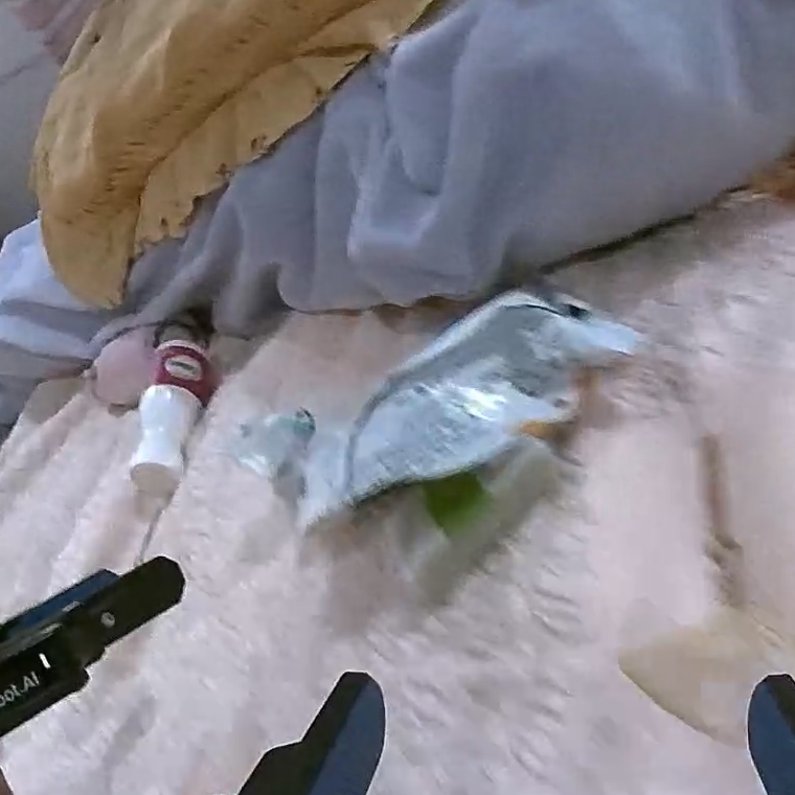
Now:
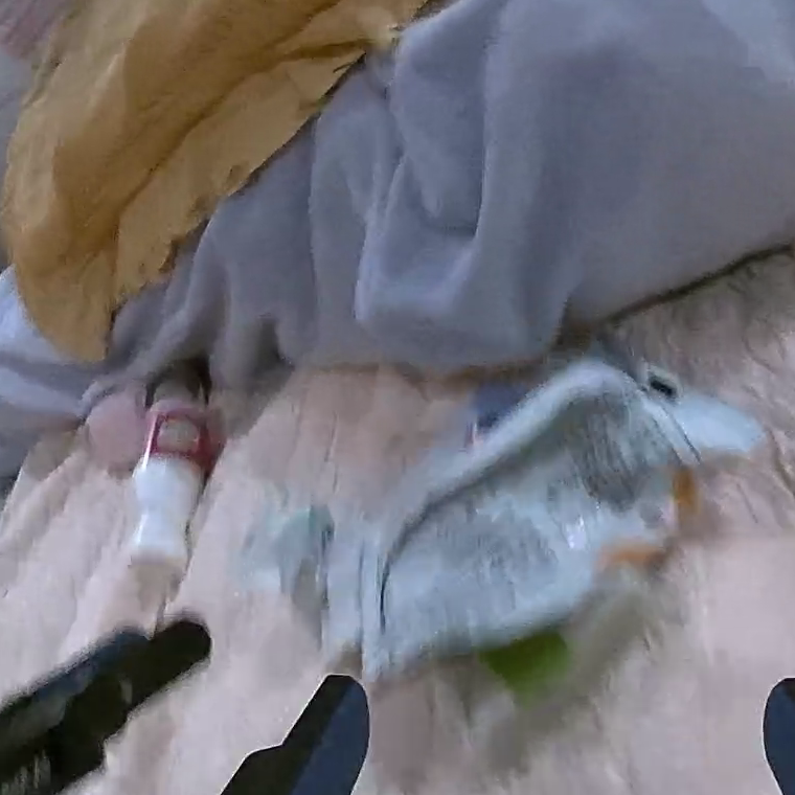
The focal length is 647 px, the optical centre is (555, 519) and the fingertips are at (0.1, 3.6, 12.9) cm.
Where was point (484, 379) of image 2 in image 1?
[444, 314]
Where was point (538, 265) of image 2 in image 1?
[486, 219]
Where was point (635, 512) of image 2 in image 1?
[546, 399]
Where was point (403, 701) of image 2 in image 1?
[359, 565]
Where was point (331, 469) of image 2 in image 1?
[315, 389]
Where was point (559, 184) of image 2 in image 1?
[503, 159]
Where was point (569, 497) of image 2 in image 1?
[497, 385]
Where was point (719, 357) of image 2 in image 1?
[624, 296]
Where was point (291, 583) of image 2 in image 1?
[275, 475]
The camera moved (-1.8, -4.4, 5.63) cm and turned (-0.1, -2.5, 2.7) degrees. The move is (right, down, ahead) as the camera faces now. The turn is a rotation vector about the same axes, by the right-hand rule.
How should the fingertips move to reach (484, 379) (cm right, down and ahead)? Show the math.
Match in image 1: (444, 314)
Lens distortion: too large to triangulate
Depth ≈ 28.0 cm
Right of the camera = (x - centre x) × depth / focal length = (484 - 555) × 28.0 / 647 = -3.1 cm
Down from the camera = (y - centre y) × depth / focal length = (379 - 519) × 28.0 / 647 = -6.1 cm
From the fingertips = (right, down, depth) - fingertips = (-3.1, -6.1, 28.0) - (0.1, 3.6, 12.9) = (-3.2, -9.7, 15.1) cm
Is that point where the fingertips would close? no
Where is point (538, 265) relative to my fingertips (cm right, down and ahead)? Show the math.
Match in image 1: (486, 219)
Lens distortion: too large to triangulate
Depth ≈ 18.0 cm
Right of the camera ≈ -0.5 cm
Down from the camera ≈ -7.5 cm
From the fingertips = (right, down, depth) - fingertips = (-0.5, -7.5, 18.0) - (0.1, 3.6, 12.9) = (-0.6, -11.1, 5.1) cm
Is that point where the fingertips would close? no
